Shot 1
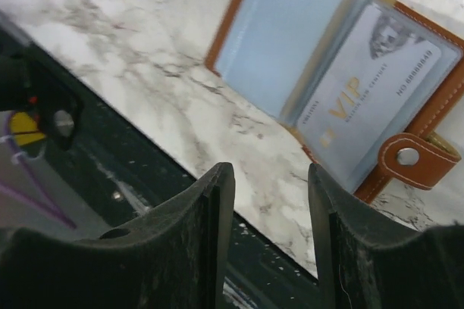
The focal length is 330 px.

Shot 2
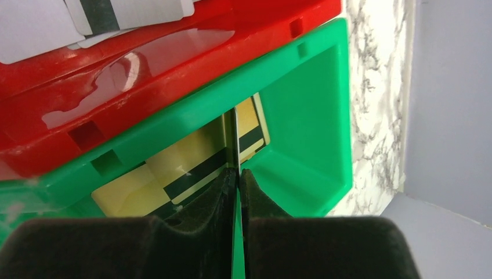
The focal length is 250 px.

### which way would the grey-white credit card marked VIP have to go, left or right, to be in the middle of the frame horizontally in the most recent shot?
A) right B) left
A) right

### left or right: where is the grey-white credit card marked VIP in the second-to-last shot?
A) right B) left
A) right

